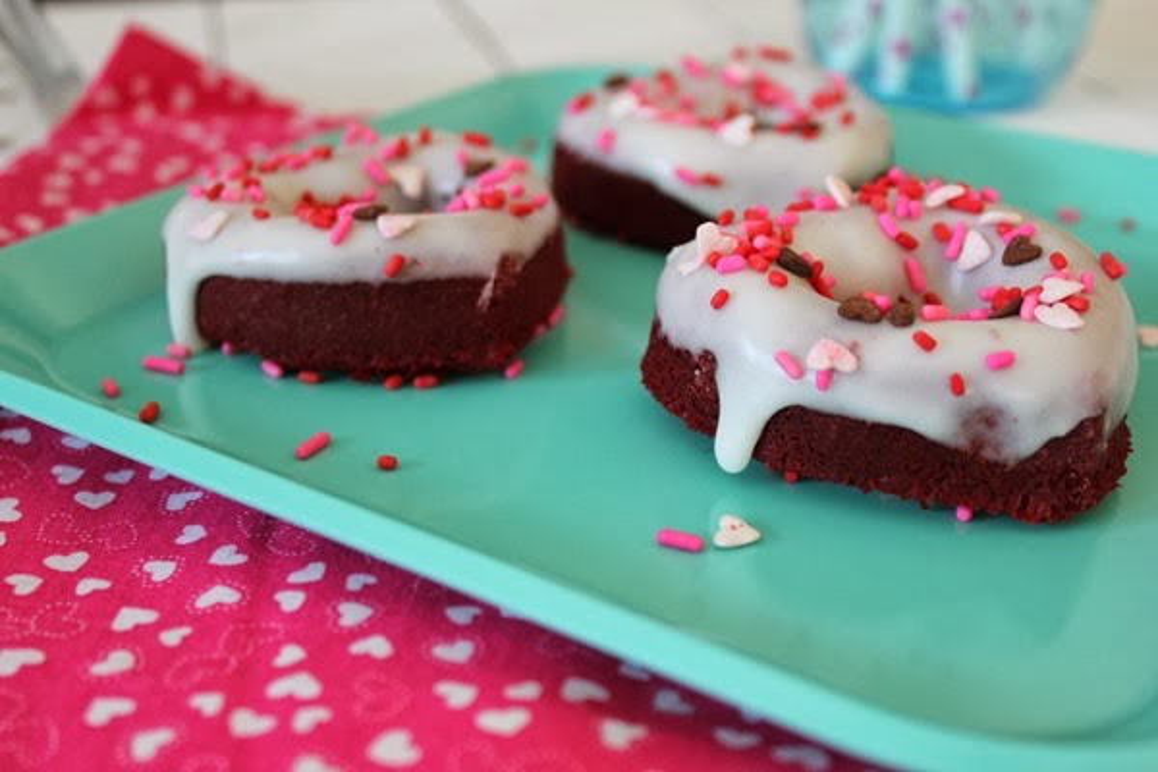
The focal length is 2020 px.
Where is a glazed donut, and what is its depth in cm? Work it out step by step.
Position in the image: (902, 348)
Endpoints: (659, 305), (1133, 386)
Size in the image = √((1133 - 659)² + (386 - 305)²) = 481 px
Physical size ≈ 7.8 cm
Depth = focal length × physical size / size in the image = 2020 × 7.8 / 481 = 32.8 cm
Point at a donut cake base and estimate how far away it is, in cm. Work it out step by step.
Position in the image: (900, 450)
Endpoints: (645, 385), (1112, 489)
Size in the image = √((1112 - 645)² + (489 - 385)²) = 478 px
Physical size ≈ 7.7 cm
Depth = focal length × physical size / size in the image = 2020 × 7.7 / 478 = 32.5 cm
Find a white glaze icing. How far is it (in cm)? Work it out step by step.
Position in the image: (892, 354)
Endpoints: (661, 319), (1135, 354)
Size in the image = √((1135 - 661)² + (354 - 319)²) = 475 px
Physical size ≈ 7.6 cm
Depth = focal length × physical size / size in the image = 2020 × 7.6 / 475 = 32.3 cm
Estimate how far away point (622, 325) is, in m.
0.40
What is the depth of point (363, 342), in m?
0.36
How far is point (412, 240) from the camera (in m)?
0.36
